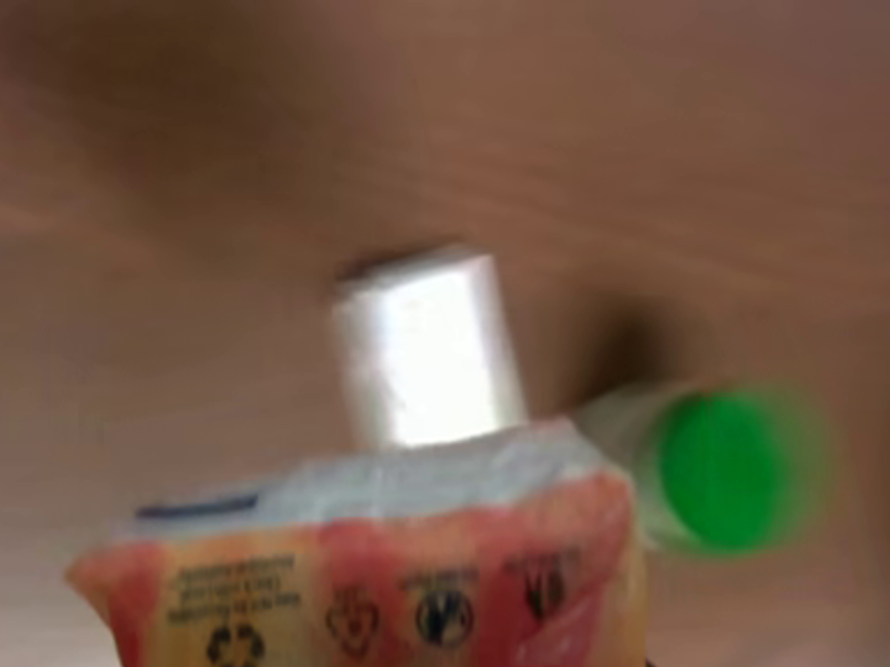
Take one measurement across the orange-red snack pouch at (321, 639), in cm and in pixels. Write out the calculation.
True size: about 4.8 cm
Opposite edges: (119, 648), (644, 626)
Size in pixels = sqrt((644 - 119)^2 + (648 - 626)^2) = 525 px
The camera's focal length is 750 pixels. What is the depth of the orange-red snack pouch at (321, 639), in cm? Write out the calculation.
Distance from the camera = focal length * true size / size in pixels = 750 * 4.8 / 525 = 6.9 cm
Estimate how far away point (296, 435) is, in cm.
31.4
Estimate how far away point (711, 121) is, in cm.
39.1
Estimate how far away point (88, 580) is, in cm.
6.8
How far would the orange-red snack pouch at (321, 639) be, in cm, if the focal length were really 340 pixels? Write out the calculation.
Distance from the camera = focal length * true size / size in pixels = 340 * 4.8 / 525 = 3.1 cm
